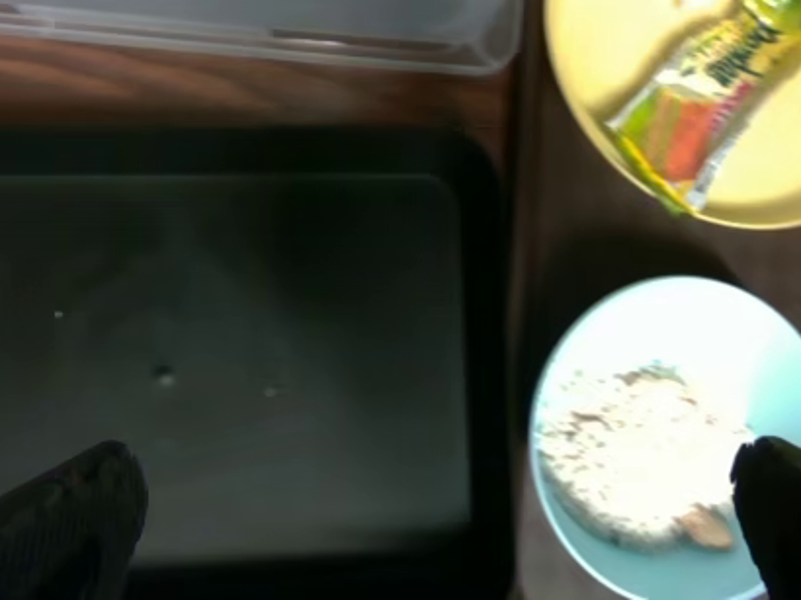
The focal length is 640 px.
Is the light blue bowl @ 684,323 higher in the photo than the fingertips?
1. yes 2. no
1

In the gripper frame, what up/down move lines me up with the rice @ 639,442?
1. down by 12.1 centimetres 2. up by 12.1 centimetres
1

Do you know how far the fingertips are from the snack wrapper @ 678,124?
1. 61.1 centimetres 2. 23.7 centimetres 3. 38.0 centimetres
2

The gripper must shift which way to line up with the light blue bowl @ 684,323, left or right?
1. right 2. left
1

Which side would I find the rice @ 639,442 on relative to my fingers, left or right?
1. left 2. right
2

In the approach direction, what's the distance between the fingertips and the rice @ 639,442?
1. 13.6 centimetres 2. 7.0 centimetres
1

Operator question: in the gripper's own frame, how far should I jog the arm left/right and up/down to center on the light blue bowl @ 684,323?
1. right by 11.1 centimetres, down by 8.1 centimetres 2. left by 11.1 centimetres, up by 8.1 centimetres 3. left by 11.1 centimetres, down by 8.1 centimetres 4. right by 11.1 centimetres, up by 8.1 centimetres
1

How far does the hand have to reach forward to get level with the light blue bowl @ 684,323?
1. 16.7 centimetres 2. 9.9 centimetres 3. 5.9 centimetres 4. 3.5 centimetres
1

